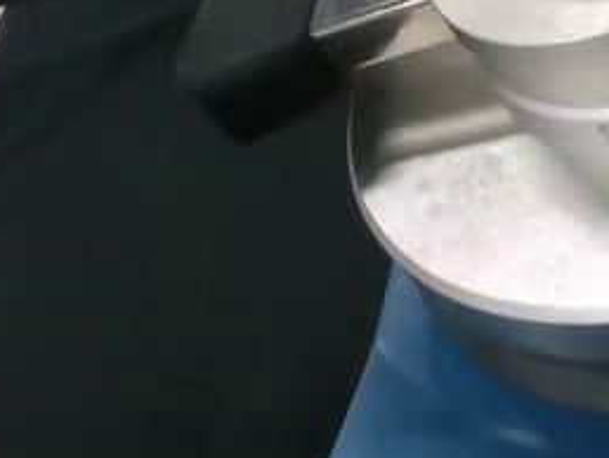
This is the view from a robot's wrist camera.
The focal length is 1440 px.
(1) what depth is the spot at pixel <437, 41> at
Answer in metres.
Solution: About 0.269 metres
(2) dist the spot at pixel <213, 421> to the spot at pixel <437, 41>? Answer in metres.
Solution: About 0.163 metres
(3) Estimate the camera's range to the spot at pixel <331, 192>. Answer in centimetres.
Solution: About 42.8 centimetres
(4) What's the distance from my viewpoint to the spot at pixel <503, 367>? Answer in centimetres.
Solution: About 26.3 centimetres
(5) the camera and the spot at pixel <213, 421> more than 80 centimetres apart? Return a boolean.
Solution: False
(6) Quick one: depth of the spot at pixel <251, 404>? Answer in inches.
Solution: About 15.5 inches
